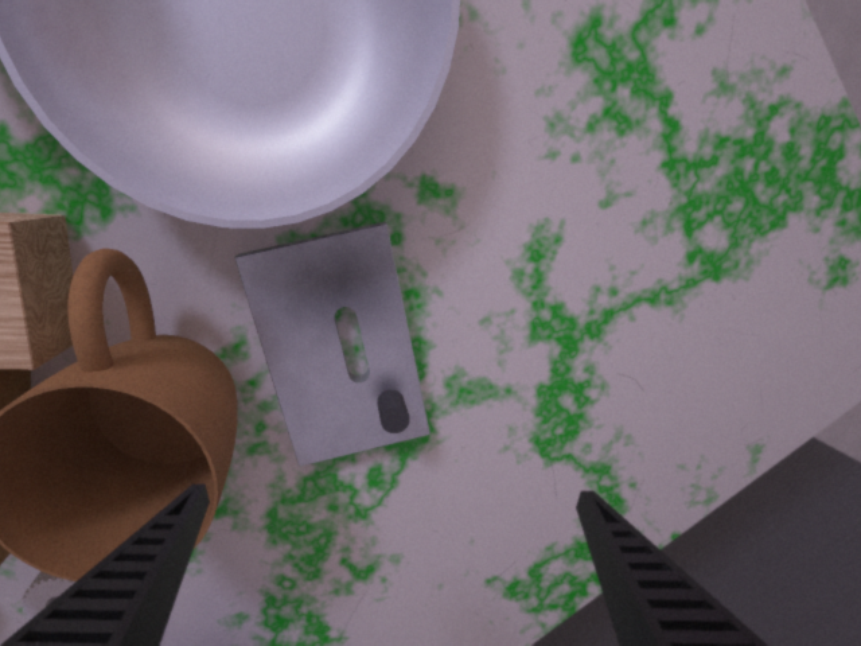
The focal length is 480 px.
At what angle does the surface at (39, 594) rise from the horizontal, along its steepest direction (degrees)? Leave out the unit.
0

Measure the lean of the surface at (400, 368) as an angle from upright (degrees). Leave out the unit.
90

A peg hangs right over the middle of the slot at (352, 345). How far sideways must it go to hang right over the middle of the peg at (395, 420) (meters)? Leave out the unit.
0.036

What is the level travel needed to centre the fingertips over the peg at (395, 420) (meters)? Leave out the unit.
0.037

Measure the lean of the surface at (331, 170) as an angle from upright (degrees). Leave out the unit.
43

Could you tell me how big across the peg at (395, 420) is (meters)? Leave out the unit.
0.014

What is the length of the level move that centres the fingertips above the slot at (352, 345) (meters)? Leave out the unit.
0.007

